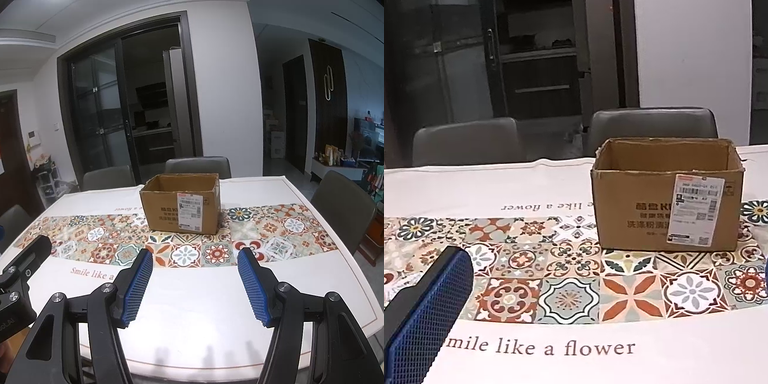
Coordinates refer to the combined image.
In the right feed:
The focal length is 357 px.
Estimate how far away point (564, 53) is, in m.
3.442
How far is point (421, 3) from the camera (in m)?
1.615
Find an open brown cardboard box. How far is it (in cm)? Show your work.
Position in the image: (667, 203)
Edge pixels: (592, 191), (742, 191)
Size in the image = 742 − 592 = 150 px
Actual size ≈ 22.6 cm
Depth = focal length × actual size ÷ size in the image = 357 × 22.6 ÷ 150 = 53.8 cm
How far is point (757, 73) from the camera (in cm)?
358.7
